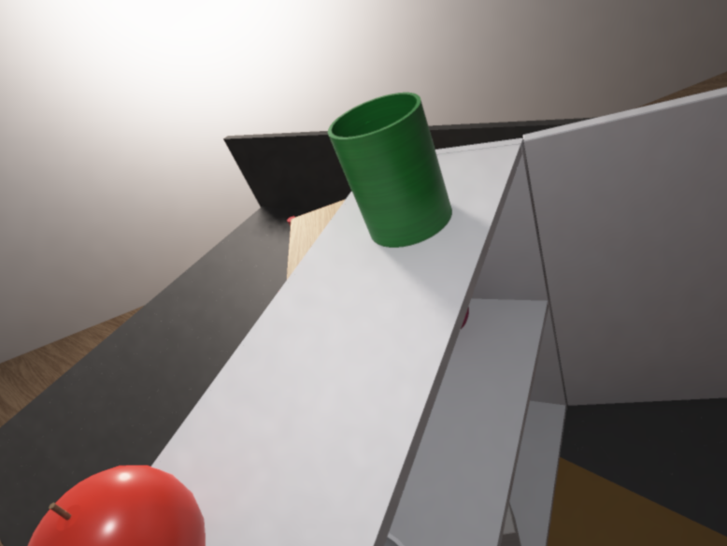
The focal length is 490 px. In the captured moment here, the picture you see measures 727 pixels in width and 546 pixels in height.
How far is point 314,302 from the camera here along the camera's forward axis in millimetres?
388

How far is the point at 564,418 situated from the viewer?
700 mm

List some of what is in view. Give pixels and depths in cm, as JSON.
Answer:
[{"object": "mug", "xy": [392, 169], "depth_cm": 36.2}]

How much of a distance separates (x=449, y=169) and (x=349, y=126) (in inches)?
4.79

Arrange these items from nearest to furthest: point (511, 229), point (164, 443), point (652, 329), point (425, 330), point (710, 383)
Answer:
point (425, 330) < point (511, 229) < point (652, 329) < point (710, 383) < point (164, 443)

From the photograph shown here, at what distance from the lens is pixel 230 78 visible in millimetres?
2500

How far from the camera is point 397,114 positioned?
0.406m

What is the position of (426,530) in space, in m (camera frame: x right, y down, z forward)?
(0.055, 0.225, 0.431)

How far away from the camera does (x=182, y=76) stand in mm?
2461

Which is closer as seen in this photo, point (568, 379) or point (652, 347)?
point (652, 347)

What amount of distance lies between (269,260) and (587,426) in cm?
90.8

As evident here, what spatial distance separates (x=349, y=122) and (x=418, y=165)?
78 mm

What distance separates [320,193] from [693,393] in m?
1.010

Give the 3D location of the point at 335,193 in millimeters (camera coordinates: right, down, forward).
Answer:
(-76, -218, 1361)

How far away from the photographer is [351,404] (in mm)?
296

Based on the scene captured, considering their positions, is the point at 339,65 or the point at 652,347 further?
the point at 339,65

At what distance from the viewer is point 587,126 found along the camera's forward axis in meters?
0.454

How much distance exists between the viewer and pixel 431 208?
0.389m
